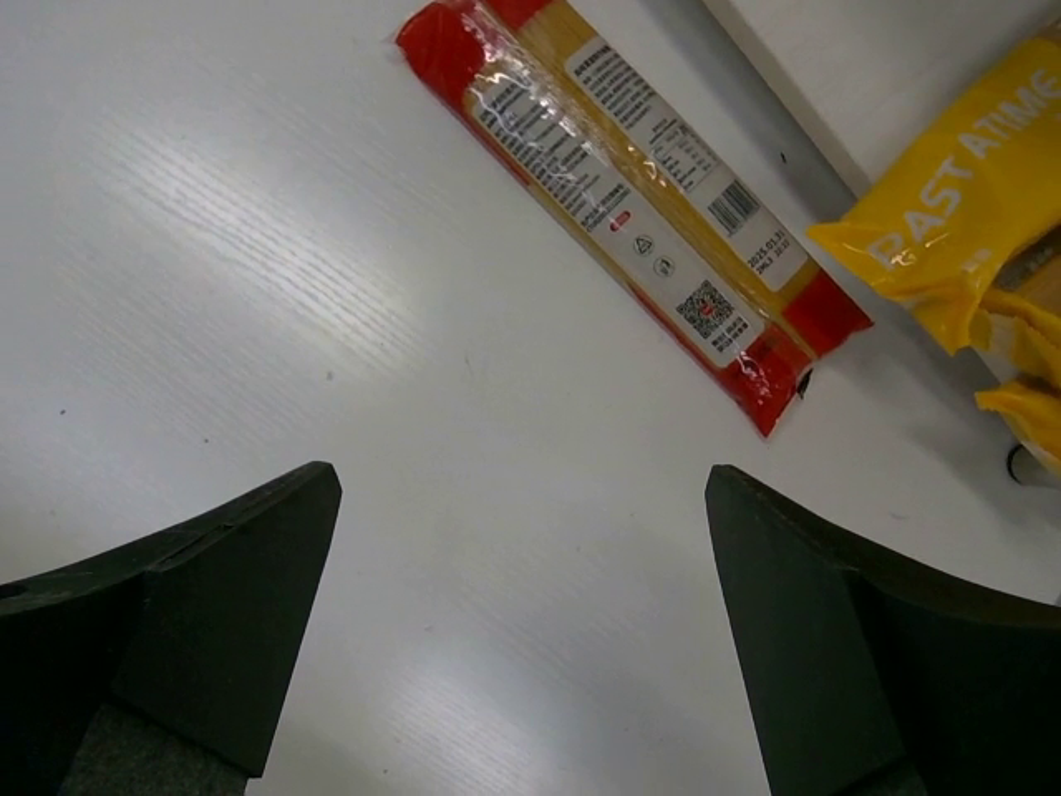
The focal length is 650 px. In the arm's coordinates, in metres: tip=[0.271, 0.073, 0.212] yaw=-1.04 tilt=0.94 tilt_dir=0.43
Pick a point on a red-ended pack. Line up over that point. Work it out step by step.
Red-ended pack: pixel (652, 213)
Where the gripper would land: (488, 453)
Error right in the picture: about 0.083 m
Error up in the picture: about 0.125 m
Picture right, in the arm's axes = (cos(yaw), sin(yaw)) = (cos(-1.04), sin(-1.04)) = (0.506, -0.862)
Picture up, in the arm's axes = (-sin(yaw), cos(yaw)) = (0.862, 0.506)
Move = error right * picture right + error up * picture up = 0.083 * (0.506, -0.862) + 0.125 * (0.862, 0.506) = (0.150, -0.008) m
Goal = tip + move = (0.271, 0.073) + (0.150, -0.008) = (0.421, 0.065) m
Distance to move = sqrt(0.150^2 + (-0.008)^2) = 0.150 m
Lined up before the move (within 0.02 m)? 0.150 >= 0.02, so no
